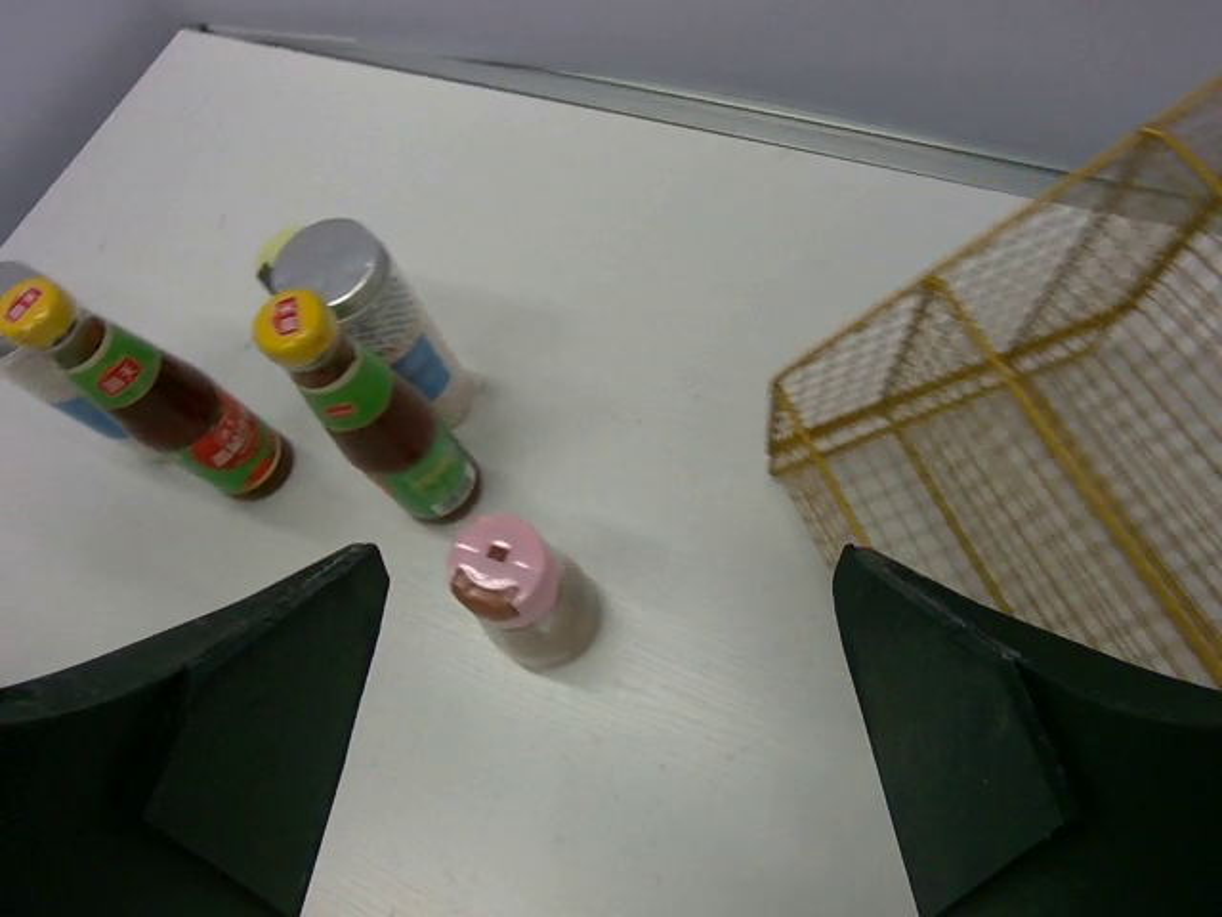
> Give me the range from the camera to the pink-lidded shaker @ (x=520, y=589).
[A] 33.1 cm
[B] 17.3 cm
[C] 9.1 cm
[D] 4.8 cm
A
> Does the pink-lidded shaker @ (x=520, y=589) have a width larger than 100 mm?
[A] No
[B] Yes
A
